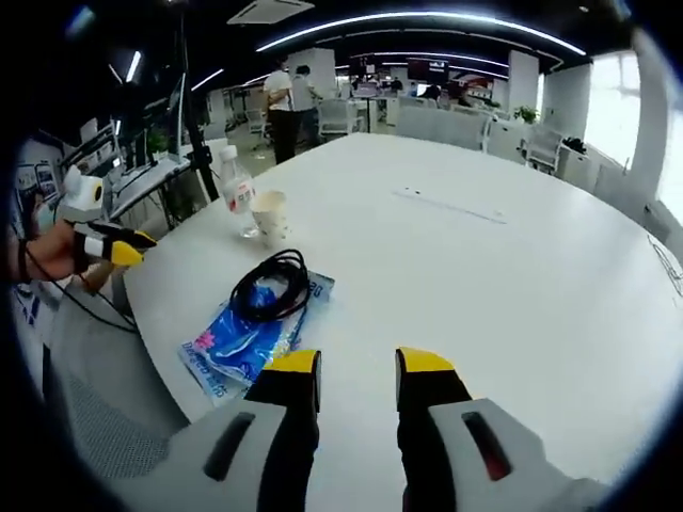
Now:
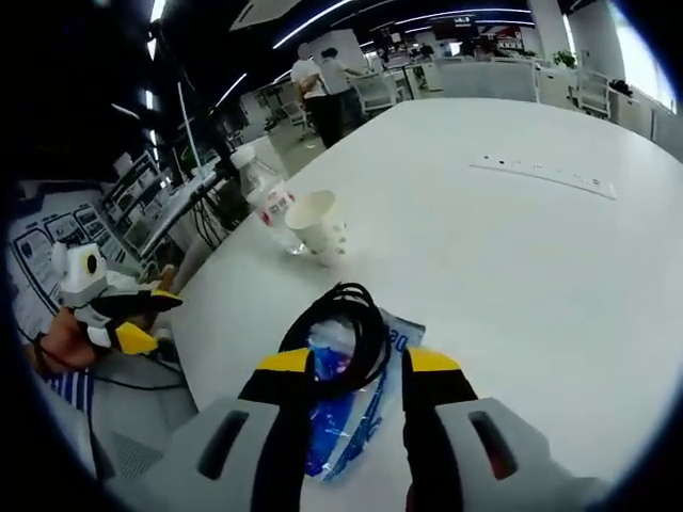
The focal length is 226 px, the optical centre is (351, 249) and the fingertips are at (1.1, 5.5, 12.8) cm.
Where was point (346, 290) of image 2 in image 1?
[286, 255]
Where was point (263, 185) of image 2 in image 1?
[236, 178]
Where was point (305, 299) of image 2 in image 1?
[253, 263]
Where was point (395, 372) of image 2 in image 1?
[311, 310]
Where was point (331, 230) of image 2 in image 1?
[280, 219]
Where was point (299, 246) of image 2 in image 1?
[251, 230]
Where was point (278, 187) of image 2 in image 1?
[246, 182]
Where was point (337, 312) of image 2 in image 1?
[276, 272]
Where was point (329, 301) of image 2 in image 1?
[272, 262]
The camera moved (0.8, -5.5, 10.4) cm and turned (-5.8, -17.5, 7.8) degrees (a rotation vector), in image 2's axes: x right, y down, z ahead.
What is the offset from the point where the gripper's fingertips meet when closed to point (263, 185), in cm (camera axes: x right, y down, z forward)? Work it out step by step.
Same point in image 1: (236, 178)
Lens distortion: too large to triangulate
Estimated depth ≈ 26.0 cm
Right of the camera ≈ -11.2 cm
Down from the camera ≈ -8.2 cm
Offset = (right, down, depth) - fingertips = (-11.2, -8.2, 26.0) - (1.1, 5.5, 12.8) = (-12.3, -13.7, 13.2) cm
Is that point where the fingertips would close? no
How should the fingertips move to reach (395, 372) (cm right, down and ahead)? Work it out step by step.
Same point in image 1: (311, 310)
Lens distortion: too large to triangulate
Estimated depth ≈ 16.4 cm
Right of the camera ≈ 3.6 cm
Down from the camera ≈ 10.2 cm
Offset = (right, down, depth) - fingertips = (3.6, 10.2, 16.4) - (1.1, 5.5, 12.8) = (2.5, 4.7, 3.6) cm
Is that point where the fingertips would close? no
